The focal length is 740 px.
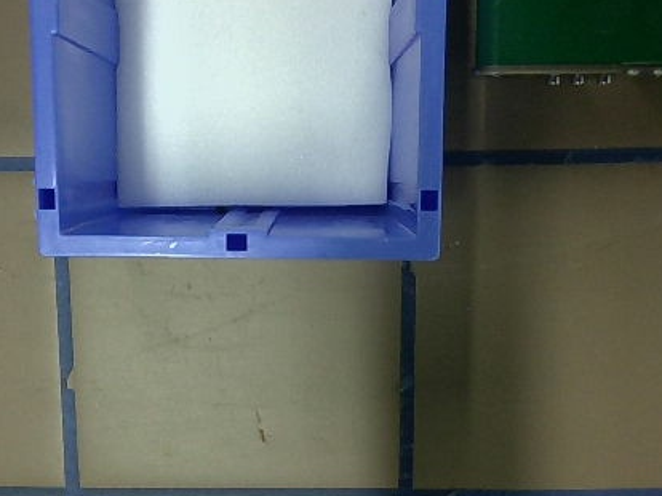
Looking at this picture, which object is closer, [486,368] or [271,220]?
[271,220]

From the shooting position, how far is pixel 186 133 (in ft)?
1.500

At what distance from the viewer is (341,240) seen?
1.180 ft

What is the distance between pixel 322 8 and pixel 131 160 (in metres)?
0.149

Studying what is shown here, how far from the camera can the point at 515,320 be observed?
20.12 inches

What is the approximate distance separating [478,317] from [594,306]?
0.252 feet

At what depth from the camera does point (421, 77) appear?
0.359 m

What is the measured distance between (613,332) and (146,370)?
0.321 meters

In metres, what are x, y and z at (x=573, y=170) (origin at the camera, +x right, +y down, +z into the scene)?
(0.159, -0.051, 0.499)

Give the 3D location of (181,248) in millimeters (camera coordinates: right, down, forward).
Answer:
(-73, 0, 358)

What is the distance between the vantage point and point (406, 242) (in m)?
0.361

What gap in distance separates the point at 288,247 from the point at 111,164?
5.84 inches

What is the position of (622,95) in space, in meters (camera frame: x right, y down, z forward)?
(0.188, -0.099, 0.494)

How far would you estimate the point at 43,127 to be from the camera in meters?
0.356

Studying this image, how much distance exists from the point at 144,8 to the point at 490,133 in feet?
0.767

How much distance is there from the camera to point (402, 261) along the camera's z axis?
1.656 feet

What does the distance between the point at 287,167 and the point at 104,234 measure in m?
0.137

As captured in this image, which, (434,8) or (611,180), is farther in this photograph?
(611,180)

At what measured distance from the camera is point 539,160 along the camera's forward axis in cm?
49.8

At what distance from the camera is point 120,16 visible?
44.8 cm
